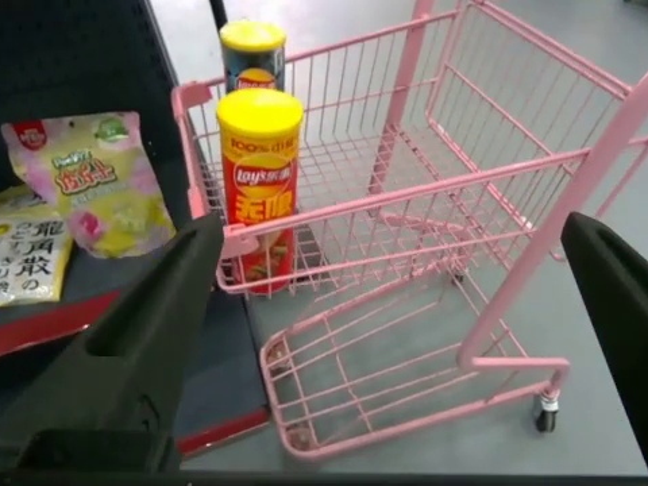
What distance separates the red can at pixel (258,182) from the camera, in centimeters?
Around 37.8 cm.
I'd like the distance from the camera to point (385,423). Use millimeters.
It's 965 mm away.
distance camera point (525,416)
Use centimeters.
About 97.8 cm from the camera.
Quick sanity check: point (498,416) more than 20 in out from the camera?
Yep.
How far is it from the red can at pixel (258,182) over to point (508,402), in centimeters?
It's about 89.8 cm.
